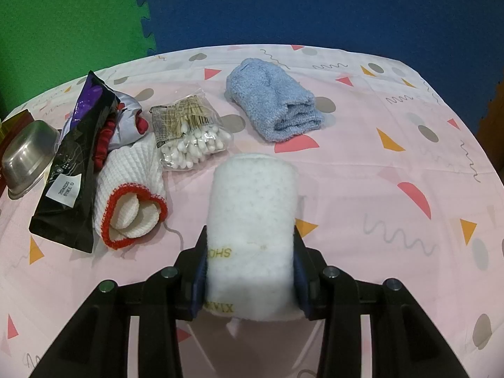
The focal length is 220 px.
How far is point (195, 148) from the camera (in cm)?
15.2
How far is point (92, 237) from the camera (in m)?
0.11
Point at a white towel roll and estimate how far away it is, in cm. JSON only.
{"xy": [252, 203], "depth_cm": 9.7}
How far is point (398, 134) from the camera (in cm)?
18.6
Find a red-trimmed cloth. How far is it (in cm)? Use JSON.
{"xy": [129, 201], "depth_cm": 11.1}
